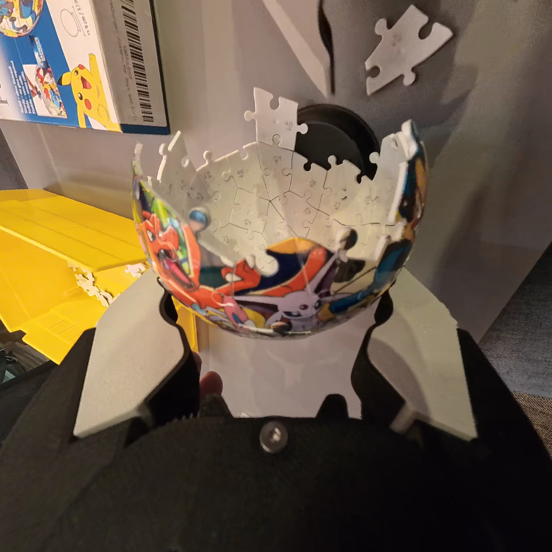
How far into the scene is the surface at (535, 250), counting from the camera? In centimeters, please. about 14.0 cm
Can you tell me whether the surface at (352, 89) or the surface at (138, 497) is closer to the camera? the surface at (138, 497)
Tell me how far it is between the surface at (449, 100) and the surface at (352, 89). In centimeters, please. about 5.3 cm
